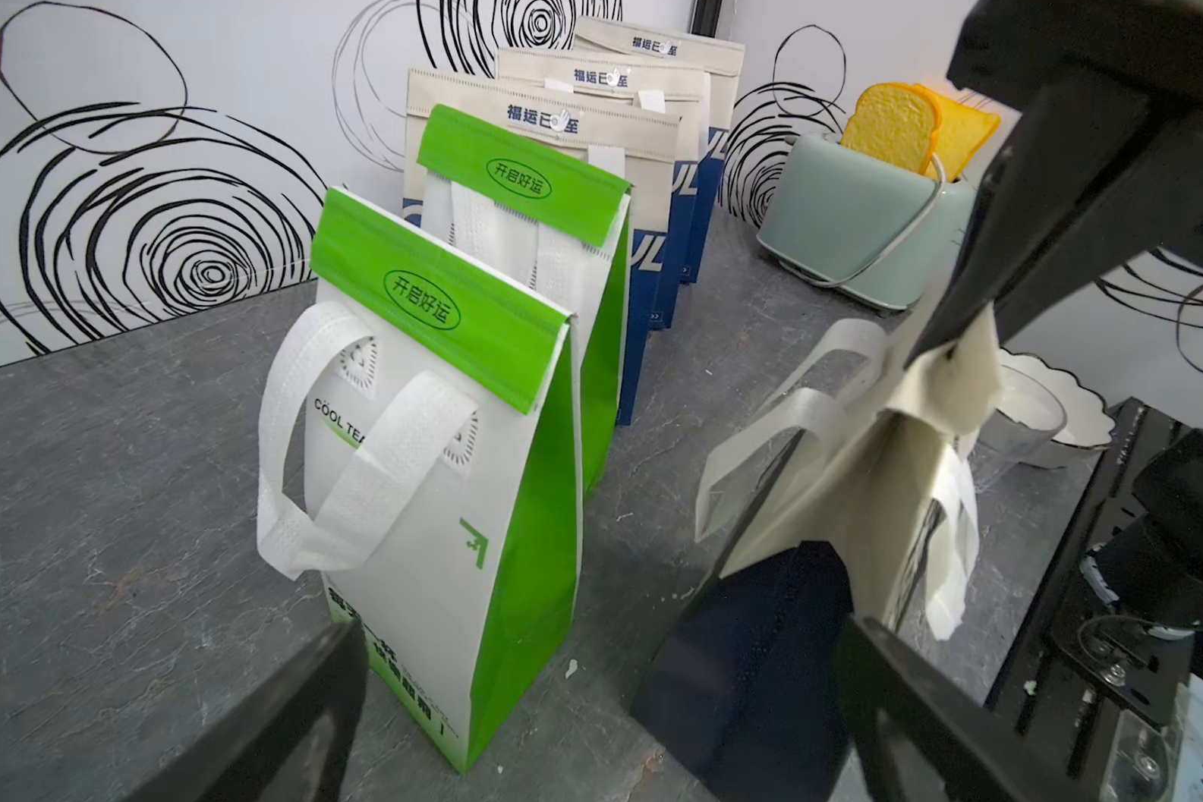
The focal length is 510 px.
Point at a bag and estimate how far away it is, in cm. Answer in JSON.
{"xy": [419, 363], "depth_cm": 18.5}
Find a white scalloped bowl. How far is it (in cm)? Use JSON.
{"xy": [1082, 438], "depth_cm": 48.5}
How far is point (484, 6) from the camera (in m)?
0.638
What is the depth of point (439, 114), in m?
0.265
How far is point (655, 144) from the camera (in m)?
0.373
